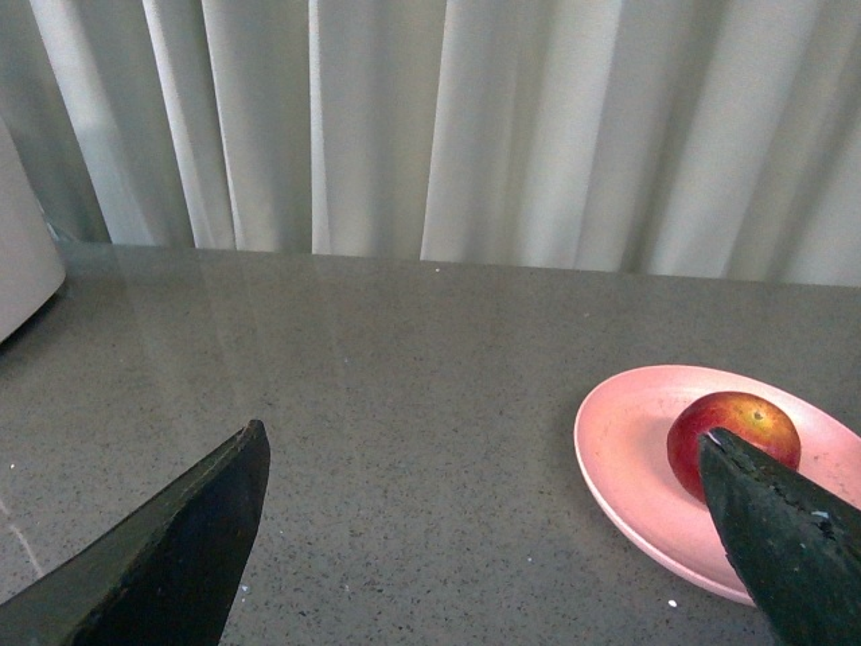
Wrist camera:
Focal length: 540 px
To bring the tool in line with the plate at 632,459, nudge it right.
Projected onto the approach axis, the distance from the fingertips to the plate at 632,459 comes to 0.233 m.
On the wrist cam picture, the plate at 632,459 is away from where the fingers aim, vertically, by 0.226 m down.
